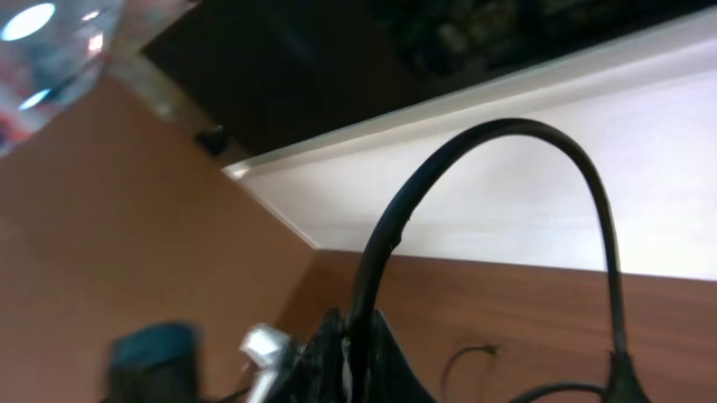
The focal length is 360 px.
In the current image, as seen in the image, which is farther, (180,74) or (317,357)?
(180,74)

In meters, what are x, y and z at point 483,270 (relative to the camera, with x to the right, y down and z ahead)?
(0.273, 0.151, 0.777)

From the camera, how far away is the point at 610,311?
57.5cm

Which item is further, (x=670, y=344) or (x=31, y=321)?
(x=31, y=321)

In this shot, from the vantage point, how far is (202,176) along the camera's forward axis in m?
1.017

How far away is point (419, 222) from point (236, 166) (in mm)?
615

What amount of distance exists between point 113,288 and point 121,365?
2.355 feet

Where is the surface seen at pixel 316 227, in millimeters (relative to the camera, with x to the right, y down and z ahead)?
(-119, 85, 1108)

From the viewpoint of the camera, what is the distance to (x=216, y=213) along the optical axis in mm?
1037

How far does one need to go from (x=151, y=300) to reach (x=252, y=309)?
0.911 ft

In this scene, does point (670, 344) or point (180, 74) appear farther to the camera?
point (180, 74)

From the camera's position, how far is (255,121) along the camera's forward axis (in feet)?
3.052

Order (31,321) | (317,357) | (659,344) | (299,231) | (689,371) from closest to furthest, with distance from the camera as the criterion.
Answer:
1. (317,357)
2. (689,371)
3. (659,344)
4. (31,321)
5. (299,231)

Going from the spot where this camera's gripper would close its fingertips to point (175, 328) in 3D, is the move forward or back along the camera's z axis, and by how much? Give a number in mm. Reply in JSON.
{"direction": "forward", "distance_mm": 218}

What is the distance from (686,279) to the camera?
1.774ft

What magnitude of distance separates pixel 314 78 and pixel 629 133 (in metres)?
0.543

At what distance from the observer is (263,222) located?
44.50 inches

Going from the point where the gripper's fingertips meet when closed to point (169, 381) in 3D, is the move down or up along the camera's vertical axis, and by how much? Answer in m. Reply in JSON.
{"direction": "down", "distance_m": 0.103}

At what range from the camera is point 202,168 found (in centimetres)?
101.9

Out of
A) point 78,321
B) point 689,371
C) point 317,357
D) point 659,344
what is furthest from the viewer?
point 78,321

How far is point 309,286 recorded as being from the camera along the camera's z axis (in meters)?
1.141

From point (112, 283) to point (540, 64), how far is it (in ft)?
3.207

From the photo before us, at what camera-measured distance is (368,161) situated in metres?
0.696

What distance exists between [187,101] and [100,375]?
720mm

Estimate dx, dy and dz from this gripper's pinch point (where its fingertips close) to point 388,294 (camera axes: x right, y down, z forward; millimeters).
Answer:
(81, 202, 811)

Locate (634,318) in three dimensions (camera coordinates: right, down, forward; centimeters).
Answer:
(42.4, 18.1, 54.8)

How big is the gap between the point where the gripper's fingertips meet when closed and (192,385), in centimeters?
26.0
